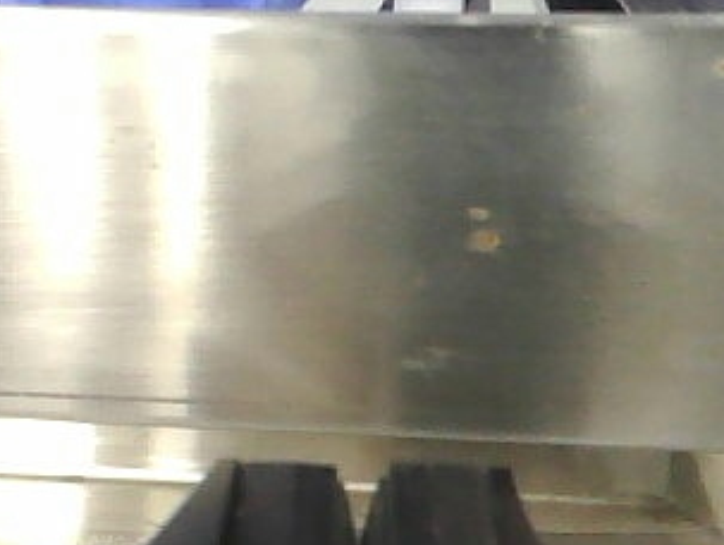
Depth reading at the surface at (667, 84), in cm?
Roughly 19.2cm

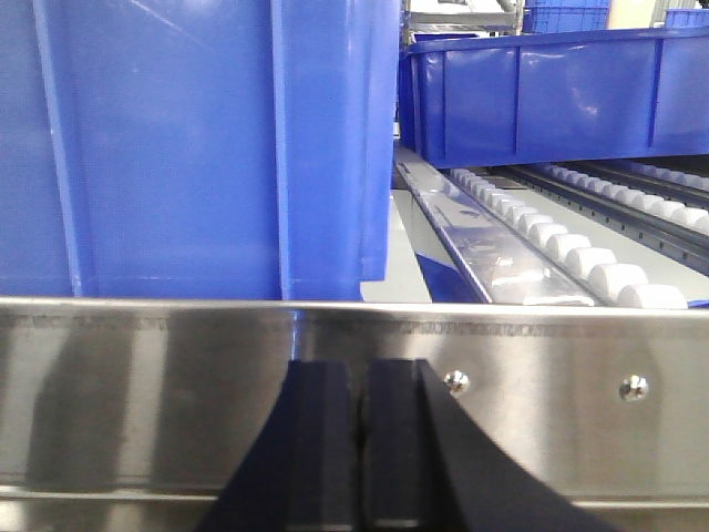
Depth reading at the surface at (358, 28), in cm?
Roughly 18.3cm

